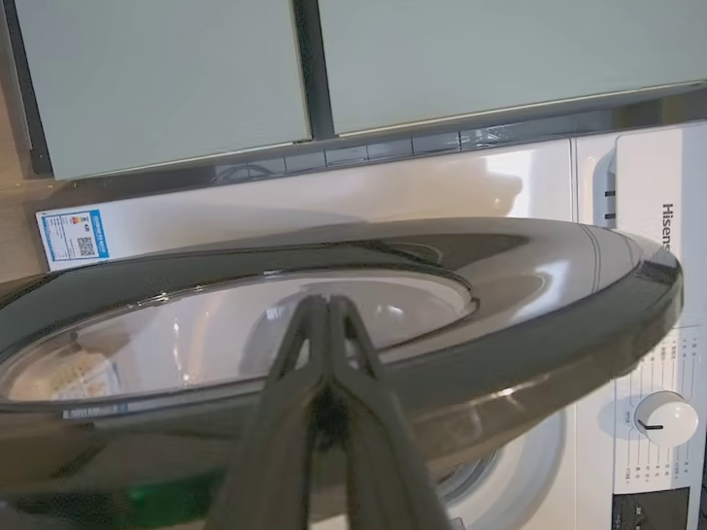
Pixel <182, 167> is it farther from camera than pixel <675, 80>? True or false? true
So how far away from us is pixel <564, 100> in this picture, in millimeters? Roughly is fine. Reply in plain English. Close to 432 mm.
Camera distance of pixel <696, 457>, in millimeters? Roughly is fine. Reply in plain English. Around 515 mm.
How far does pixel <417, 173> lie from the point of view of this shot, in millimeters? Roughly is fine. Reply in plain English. Its depth is about 475 mm.
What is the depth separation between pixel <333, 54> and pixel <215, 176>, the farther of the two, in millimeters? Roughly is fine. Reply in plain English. by 94 mm
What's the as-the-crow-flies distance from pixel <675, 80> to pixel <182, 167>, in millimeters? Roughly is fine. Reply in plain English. 505 mm or so.
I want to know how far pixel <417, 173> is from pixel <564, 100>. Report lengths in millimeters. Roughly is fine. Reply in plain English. About 147 mm.
